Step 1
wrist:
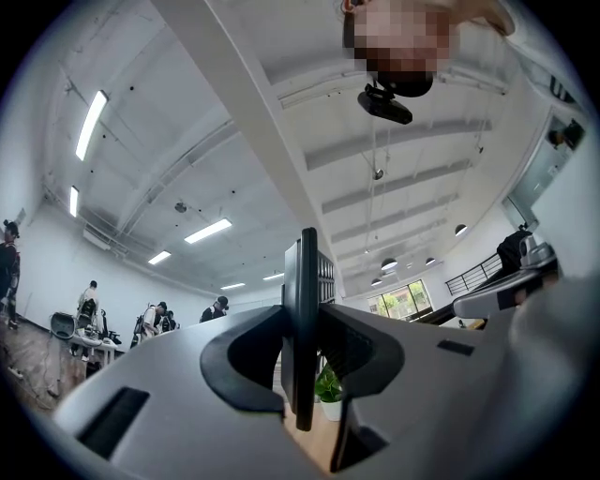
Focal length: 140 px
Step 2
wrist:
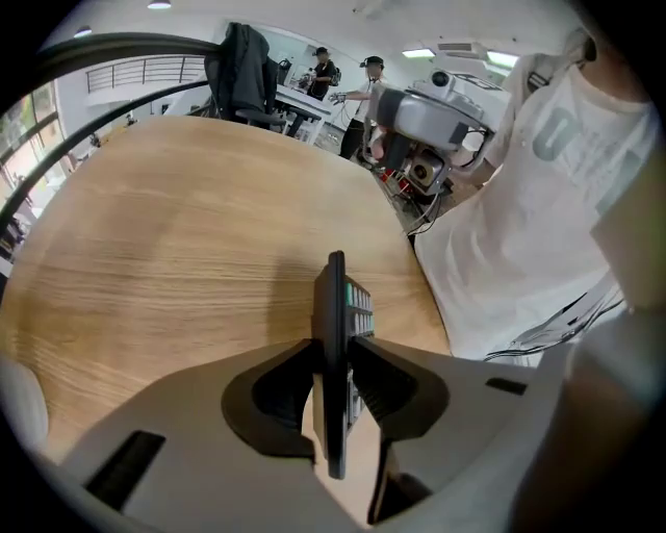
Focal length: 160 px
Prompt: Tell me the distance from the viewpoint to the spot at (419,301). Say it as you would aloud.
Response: thirty-one centimetres

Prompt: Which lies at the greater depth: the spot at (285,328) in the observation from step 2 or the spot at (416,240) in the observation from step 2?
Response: the spot at (416,240) in the observation from step 2

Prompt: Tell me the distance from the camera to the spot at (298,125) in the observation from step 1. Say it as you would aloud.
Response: one hundred ninety-five centimetres

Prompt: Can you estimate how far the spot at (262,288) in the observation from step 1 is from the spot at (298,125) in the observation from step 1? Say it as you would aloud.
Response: six hundred twenty-one centimetres

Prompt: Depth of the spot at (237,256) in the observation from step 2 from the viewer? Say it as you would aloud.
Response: seventeen centimetres

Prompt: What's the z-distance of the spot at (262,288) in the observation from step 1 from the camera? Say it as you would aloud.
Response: six hundred twenty-three centimetres

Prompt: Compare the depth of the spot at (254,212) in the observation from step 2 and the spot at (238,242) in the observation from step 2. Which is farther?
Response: the spot at (254,212) in the observation from step 2

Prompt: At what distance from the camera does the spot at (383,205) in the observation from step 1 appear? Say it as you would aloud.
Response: three hundred ninety-one centimetres

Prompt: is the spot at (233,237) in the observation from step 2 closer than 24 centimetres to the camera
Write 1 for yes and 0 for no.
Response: 1

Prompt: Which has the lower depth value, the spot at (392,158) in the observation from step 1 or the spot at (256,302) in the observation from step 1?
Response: the spot at (392,158) in the observation from step 1

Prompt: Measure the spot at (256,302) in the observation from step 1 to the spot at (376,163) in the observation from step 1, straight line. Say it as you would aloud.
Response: six hundred sixty-eight centimetres

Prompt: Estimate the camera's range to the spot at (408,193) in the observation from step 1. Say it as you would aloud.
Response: three hundred fifty-six centimetres

